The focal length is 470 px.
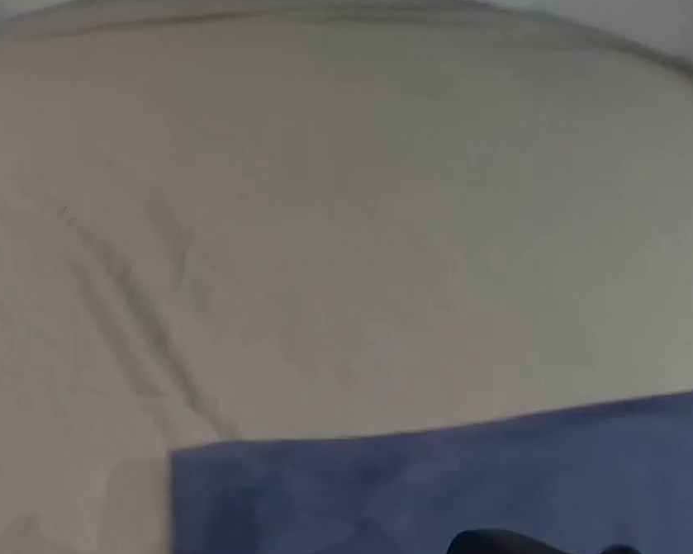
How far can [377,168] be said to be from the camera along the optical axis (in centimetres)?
33.2

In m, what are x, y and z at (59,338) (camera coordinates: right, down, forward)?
(-0.134, 0.028, 0.191)

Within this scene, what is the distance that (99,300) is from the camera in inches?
8.33

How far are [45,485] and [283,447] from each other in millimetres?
95

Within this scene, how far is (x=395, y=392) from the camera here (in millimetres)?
198

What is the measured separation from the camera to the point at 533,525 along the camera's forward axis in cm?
16.0

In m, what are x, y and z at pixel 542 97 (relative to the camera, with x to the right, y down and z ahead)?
(0.237, -0.204, 0.507)

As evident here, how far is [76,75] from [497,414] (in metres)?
0.543

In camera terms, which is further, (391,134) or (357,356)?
(391,134)

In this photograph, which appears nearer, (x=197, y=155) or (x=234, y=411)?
(x=234, y=411)

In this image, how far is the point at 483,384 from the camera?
0.680 ft

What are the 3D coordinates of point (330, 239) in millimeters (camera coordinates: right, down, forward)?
(-8, -21, 267)

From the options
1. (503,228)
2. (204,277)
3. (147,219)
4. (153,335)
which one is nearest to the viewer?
(153,335)

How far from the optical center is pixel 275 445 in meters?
0.171

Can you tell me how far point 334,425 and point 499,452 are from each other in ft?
0.230

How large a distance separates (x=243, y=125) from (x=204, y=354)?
23.0 cm

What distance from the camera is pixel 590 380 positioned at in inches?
8.58

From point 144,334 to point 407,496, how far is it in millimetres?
135

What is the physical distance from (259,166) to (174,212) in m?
0.075

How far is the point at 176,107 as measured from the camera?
38.4cm

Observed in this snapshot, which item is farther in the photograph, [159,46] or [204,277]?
[159,46]

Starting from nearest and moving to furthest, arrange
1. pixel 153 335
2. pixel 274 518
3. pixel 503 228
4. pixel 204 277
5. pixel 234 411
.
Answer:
pixel 274 518 < pixel 234 411 < pixel 153 335 < pixel 204 277 < pixel 503 228

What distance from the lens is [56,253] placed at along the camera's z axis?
0.233 m
